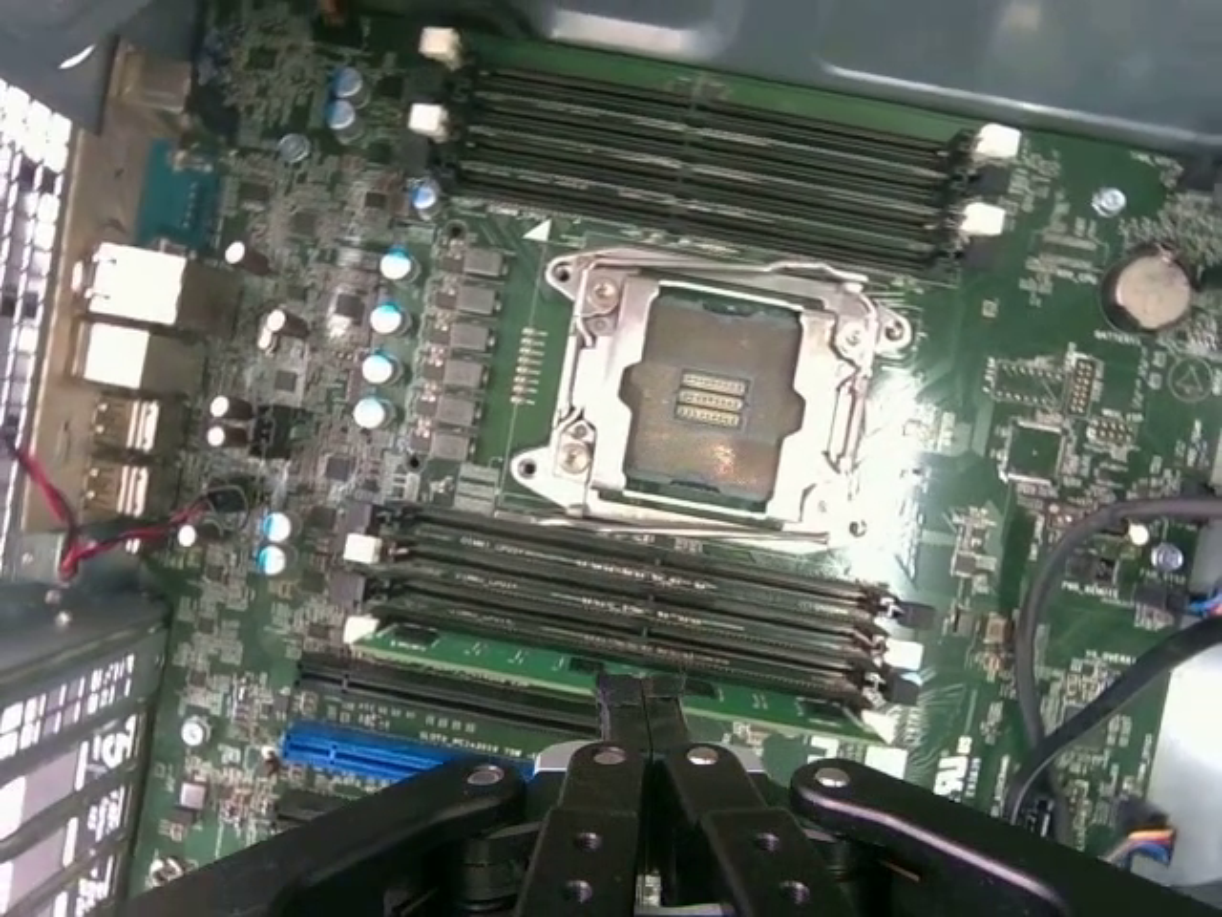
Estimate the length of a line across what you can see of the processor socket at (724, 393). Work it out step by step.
Real span ≈ 8.4 cm
Edge pixels: (563, 375), (864, 410)
Apparent span = sqrt((864 - 563)^2 + (410 - 375)^2) = 303 px
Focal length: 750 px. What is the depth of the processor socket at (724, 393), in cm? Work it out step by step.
Distance = focal length * real span / apparent span = 750 * 8.4 / 303 = 20.8 cm
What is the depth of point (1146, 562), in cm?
20.8
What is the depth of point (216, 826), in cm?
21.9
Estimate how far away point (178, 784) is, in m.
0.219
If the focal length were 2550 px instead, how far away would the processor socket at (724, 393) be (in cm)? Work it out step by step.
Distance = focal length * real span / apparent span = 2550 * 8.4 / 303 = 70.7 cm
